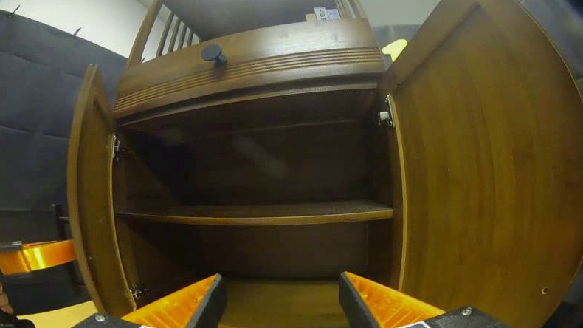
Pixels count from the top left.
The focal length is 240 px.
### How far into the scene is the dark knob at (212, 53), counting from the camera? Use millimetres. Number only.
352

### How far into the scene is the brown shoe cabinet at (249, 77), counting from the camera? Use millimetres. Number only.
370

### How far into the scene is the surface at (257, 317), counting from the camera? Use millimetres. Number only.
446

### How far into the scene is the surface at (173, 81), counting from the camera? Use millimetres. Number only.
401

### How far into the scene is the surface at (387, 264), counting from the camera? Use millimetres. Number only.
360

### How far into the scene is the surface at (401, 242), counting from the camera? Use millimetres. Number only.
293

